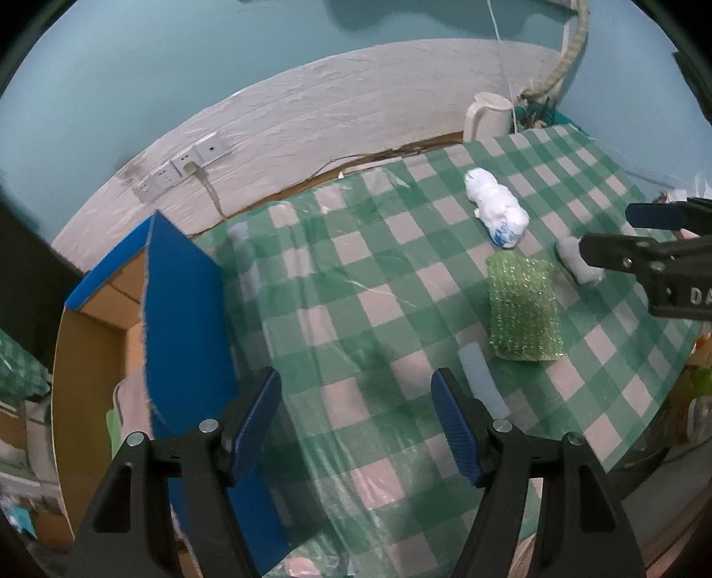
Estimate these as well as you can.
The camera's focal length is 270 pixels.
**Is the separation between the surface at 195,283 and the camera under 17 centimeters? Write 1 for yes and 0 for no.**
0

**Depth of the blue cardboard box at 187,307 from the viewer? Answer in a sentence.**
Relative to the camera, the blue cardboard box at 187,307 sits at a depth of 19.5 centimeters.

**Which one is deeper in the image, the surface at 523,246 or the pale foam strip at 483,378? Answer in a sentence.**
Of the pale foam strip at 483,378 and the surface at 523,246, the one sitting further away is the surface at 523,246.

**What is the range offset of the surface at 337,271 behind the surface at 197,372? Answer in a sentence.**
Measured from the camera, the surface at 337,271 sits behind the surface at 197,372 by 8.5 centimeters.

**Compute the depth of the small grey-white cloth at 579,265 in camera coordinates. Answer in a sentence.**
In camera coordinates, the small grey-white cloth at 579,265 has a depth of 20.0 centimeters.

